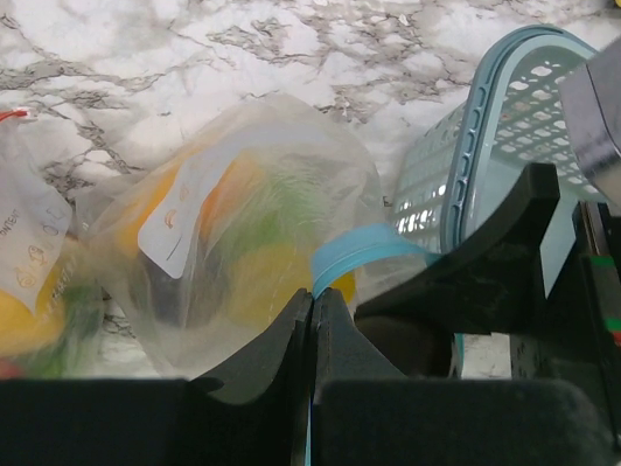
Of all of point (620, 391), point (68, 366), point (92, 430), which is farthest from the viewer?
point (68, 366)

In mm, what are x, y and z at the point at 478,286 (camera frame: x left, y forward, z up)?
(-73, 194, -23)

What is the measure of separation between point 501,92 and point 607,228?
0.146m

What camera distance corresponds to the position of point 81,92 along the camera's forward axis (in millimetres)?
374

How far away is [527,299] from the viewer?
7.59 inches

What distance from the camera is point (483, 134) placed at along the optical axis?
0.260 m

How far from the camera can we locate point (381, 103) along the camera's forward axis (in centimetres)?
43.9

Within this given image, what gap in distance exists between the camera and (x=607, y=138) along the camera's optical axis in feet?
0.319

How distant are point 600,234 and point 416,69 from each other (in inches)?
13.67

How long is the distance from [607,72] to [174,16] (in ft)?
1.223

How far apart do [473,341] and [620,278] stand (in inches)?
13.25

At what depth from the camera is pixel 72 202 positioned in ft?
1.205

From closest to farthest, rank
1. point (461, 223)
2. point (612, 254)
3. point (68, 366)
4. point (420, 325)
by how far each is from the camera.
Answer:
point (612, 254) < point (420, 325) < point (461, 223) < point (68, 366)

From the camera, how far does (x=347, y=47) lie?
0.434 meters

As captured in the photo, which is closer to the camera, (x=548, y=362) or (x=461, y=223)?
(x=548, y=362)

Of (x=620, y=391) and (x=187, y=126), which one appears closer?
(x=620, y=391)

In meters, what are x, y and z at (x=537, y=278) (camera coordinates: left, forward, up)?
(-0.095, 0.185, -0.019)

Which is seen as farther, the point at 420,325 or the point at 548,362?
the point at 420,325

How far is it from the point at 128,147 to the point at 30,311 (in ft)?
0.558

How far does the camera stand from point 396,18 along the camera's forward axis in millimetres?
450

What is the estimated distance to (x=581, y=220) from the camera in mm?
151

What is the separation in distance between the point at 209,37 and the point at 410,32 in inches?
7.71

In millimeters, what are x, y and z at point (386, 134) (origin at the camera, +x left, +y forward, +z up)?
(-74, 438, 94)
